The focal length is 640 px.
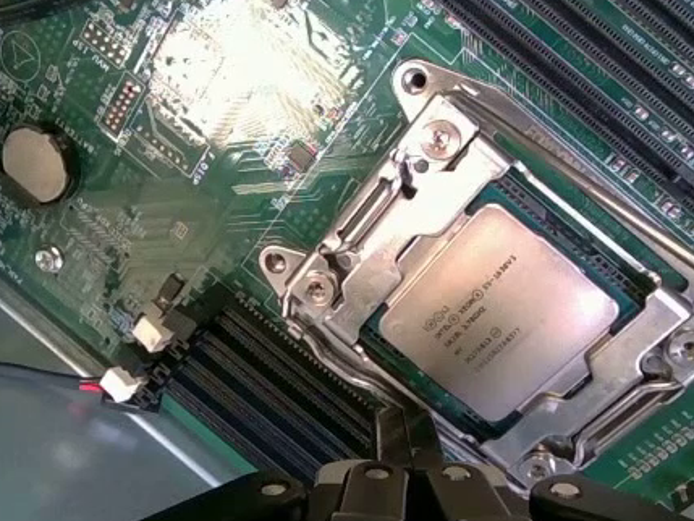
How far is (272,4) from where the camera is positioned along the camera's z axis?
14.2 cm

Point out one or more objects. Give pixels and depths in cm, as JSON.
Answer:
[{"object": "cpu", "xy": [513, 313], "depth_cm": 14.1}]

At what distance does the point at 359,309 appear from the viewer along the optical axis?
0.497ft

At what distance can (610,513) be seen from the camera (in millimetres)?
97

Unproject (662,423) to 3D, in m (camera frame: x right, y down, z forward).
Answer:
(0.074, 0.038, 0.147)

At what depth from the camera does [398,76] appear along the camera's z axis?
0.455ft

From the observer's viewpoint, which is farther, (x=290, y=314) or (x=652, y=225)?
(x=290, y=314)

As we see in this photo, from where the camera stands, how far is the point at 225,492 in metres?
0.10

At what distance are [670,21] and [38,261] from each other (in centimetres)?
16.8

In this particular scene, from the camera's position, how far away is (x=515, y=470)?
156 millimetres

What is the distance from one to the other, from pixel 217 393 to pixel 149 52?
3.57 inches

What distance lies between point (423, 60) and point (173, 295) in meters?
0.09

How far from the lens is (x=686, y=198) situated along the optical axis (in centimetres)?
12.7

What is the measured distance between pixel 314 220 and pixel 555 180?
57mm

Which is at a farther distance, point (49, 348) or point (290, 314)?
point (49, 348)

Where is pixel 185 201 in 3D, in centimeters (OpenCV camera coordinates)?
(-4.2, -1.5, 16.4)

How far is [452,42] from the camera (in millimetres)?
134
